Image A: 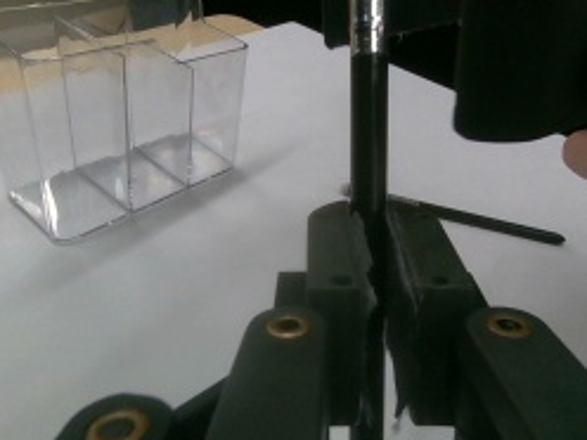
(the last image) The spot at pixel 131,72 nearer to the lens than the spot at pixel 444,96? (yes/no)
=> yes
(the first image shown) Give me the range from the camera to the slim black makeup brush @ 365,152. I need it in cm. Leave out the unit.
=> 9.0
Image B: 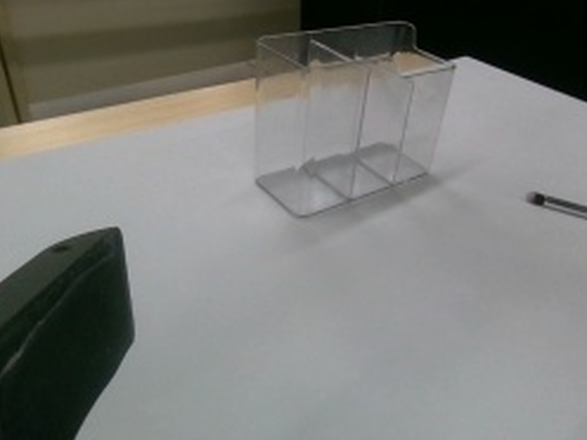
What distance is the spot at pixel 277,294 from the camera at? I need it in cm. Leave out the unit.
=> 27.5
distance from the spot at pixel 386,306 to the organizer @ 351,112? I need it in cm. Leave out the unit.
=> 11.5
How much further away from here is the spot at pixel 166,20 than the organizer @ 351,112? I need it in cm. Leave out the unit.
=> 122.2
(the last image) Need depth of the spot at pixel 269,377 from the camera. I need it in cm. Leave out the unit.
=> 23.2
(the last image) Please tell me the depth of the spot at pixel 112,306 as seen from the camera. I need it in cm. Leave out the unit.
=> 8.3
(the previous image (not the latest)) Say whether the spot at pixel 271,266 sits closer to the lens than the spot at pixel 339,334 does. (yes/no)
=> no
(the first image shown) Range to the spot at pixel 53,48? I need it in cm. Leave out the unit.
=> 26.8
